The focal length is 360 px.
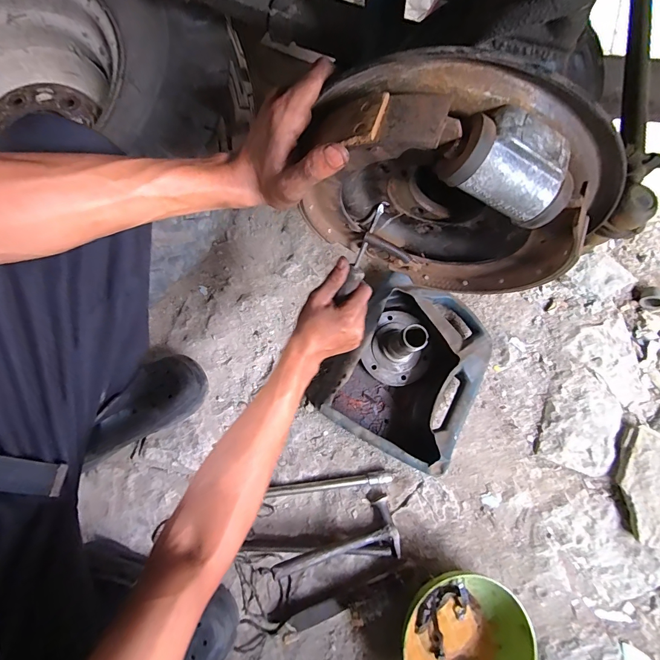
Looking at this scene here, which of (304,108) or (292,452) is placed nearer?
(304,108)

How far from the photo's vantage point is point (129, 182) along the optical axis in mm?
279

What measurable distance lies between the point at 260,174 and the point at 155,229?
0.287 metres

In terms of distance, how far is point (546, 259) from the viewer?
1.067ft

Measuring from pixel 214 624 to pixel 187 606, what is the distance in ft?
0.953

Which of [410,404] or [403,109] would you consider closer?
[403,109]

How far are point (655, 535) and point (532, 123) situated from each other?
2.406ft

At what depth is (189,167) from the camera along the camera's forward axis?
0.297 m

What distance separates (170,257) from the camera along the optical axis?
0.554 metres

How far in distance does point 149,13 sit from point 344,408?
70.6 cm

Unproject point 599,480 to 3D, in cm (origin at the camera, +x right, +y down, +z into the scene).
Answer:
(48.3, 26.9, 64.6)

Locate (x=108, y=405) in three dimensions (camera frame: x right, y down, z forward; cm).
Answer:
(-31.0, 10.6, 50.5)

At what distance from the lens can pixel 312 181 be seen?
0.266 m

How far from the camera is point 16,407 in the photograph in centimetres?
35.5

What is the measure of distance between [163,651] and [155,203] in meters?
0.334

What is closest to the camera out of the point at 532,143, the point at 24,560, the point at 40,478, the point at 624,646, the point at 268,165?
the point at 532,143

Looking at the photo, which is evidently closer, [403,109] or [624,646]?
[403,109]

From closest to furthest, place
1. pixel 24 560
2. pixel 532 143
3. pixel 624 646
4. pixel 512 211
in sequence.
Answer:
1. pixel 532 143
2. pixel 512 211
3. pixel 24 560
4. pixel 624 646

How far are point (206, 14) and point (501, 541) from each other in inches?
38.75

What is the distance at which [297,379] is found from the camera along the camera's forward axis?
432mm

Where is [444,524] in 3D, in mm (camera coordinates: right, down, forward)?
(195, 332, 614)

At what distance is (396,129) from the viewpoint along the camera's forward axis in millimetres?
230

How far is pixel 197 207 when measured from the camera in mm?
314
